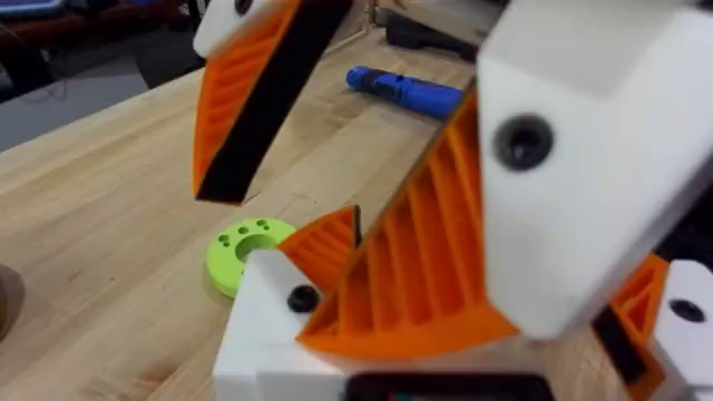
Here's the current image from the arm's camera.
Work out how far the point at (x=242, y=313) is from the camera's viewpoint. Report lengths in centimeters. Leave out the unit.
15.5
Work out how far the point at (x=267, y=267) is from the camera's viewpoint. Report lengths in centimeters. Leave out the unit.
17.1
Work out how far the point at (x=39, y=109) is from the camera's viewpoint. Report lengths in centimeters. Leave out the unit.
129.3
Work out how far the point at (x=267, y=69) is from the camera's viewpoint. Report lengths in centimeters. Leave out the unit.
16.6
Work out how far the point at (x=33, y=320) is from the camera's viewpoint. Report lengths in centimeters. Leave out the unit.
33.1
